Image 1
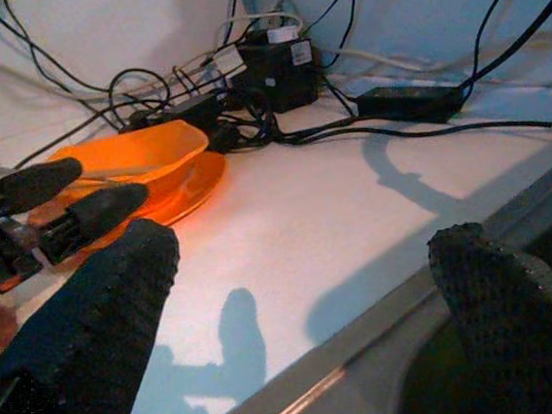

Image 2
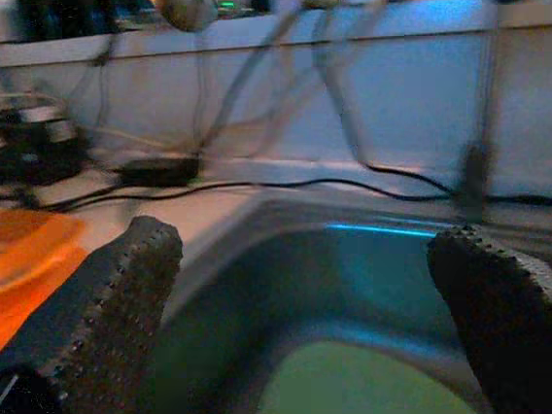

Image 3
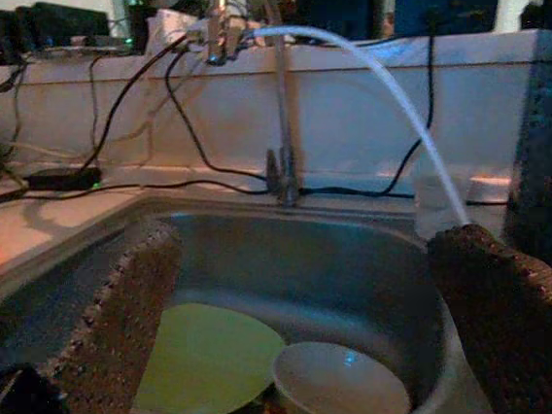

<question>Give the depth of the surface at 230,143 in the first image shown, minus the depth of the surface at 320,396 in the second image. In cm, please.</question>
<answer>10.4</answer>
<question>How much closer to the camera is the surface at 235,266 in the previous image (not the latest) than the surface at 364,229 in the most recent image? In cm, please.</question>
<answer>9.6</answer>
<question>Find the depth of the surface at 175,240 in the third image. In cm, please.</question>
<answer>9.7</answer>
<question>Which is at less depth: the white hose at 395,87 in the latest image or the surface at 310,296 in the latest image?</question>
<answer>white hose at 395,87 in the latest image</answer>
